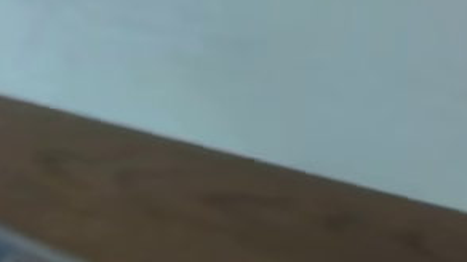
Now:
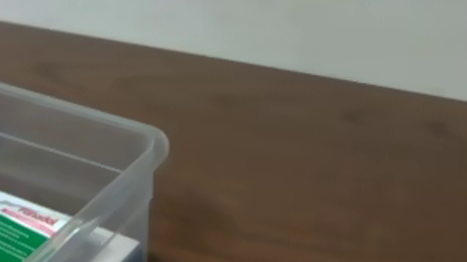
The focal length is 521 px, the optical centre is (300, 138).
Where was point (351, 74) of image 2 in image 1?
[334, 174]
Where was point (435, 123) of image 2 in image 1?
[409, 233]
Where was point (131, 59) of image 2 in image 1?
[129, 149]
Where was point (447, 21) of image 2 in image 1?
[426, 136]
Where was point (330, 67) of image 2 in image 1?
[315, 166]
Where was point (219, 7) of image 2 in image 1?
[215, 105]
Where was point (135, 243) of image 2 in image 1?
out of view
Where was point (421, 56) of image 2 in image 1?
[401, 164]
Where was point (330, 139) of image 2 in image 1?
[307, 251]
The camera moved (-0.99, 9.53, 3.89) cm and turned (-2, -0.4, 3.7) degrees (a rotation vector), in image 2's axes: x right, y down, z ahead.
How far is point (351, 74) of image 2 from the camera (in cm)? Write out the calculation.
Same point in image 1: (334, 174)
Lens distortion: small
Without the rotation = (334, 174) rotated by (2, 0.4, -3.7) degrees = (339, 153)
Disparity in y = 153 - 74 = 79 px
Pixels from centre = 153 - 138 = 15 px
Depth = (focal length × move down - pixels from centre × move ahead) / disparity = (521 × 9.53 - 15 × 3.89) / 79 = (4965.13 - 58.35) / 79 = 4906.78 / 79 = 62.1 cm
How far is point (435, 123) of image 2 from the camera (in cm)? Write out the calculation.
Same point in image 1: (409, 233)
Lens distortion: small
Without the rotation = (409, 233) rotated by (2, 0.4, -3.7) degrees = (417, 207)
Disparity in y = 207 - 123 = 84 px
Pixels from centre = 207 - 138 = 69 px
Depth = (focal length × move down - pixels from centre × move ahead) / disparity = (521 × 9.53 - 69 × 3.89) / 84 = (4965.13 - 268.41) / 84 = 4696.72 / 84 = 55.9 cm
